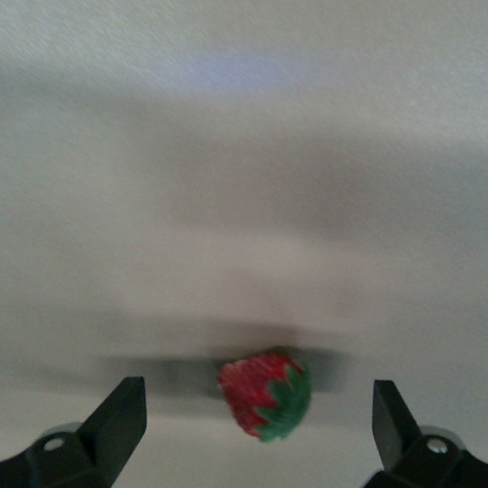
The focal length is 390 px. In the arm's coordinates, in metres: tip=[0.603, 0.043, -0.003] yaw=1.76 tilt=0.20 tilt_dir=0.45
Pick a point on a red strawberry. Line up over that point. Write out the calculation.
Red strawberry: at (267, 388)
Going straight down, the gripper lands at: (263, 388)
Offset right in the image ≈ 0.002 m
Offset up in the image ≈ 0.016 m
Image right, in the arm's axes = (cos(yaw), sin(yaw)) = (cos(1.76), sin(1.76)) = (-0.188, 0.982)
Image up, in the arm's axes = (-sin(yaw), cos(yaw)) = (-0.982, -0.188)
Move = offset right × image right + offset up × image up = 0.002 × (-0.188, 0.982) + 0.016 × (-0.982, -0.188) = (-0.016, -0.001) m
New position = tip + move = (0.603, 0.043) + (-0.016, -0.001) = (0.587, 0.042) m
Distance to move = √((-0.016)² + (-0.001)²) = 0.016 m
Lined up already (within 0.02 m)? 0.016 < 0.02, so yes
